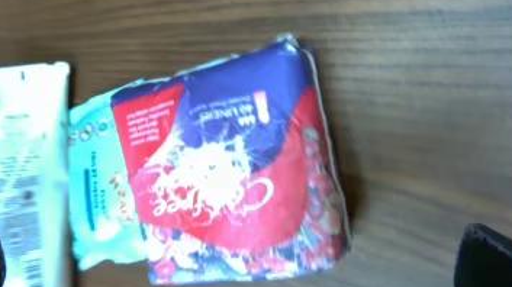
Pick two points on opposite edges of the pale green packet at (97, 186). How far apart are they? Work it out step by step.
Real size ≈ 11.7 cm
Opposite edges: (82, 105), (111, 259)
Size in the image = √((111 − 82)² + (259 − 105)²) = 157 px
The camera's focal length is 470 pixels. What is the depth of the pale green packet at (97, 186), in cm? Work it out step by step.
Distance = focal length × real size / size in the image = 470 × 11.7 / 157 = 35.0 cm
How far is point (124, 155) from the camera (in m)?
0.297
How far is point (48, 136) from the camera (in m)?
0.365
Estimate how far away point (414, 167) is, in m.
0.271
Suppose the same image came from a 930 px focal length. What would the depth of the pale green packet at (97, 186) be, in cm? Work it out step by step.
Distance = focal length × real size / size in the image = 930 × 11.7 / 157 = 69.3 cm
